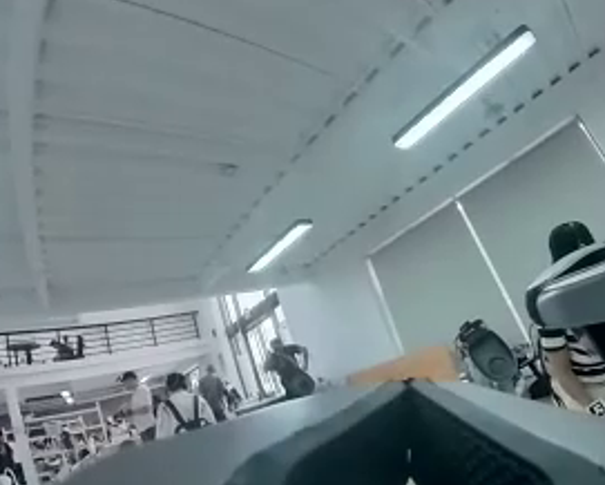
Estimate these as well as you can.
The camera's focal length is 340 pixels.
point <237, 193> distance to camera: 3.0 metres
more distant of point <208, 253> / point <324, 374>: point <324, 374>
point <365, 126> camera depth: 2.6 metres
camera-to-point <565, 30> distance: 1.8 metres
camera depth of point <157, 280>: 4.4 metres
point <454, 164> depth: 3.6 metres
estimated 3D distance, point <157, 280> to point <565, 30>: 5.1 metres
